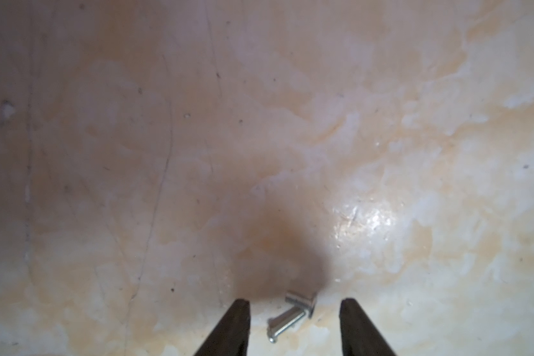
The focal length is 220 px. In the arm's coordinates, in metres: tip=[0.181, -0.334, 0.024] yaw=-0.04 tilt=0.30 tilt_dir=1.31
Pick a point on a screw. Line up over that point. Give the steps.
Screw: at (279, 324)
Spot straight below the gripper: (290, 288)
Offset right in the picture ~ -0.005 m
Offset up in the picture ~ -0.019 m
Picture right, in the arm's axes = (cos(yaw), sin(yaw)) = (cos(-0.04), sin(-0.04)) = (0.999, -0.040)
Picture up, in the arm's axes = (-sin(yaw), cos(yaw)) = (0.040, 0.999)
Move = offset right * picture right + offset up * picture up = -0.005 * (0.999, -0.040) + (-0.019) * (0.040, 0.999) = (-0.006, -0.019) m
Target = tip + move = (0.181, -0.334) + (-0.006, -0.019) = (0.175, -0.353) m
Distance to move = sqrt((-0.006)**2 + (-0.019)**2) = 0.01992 m
Lined up to begin with (within 0.02 m)? 0.01992 < 0.02, so yes
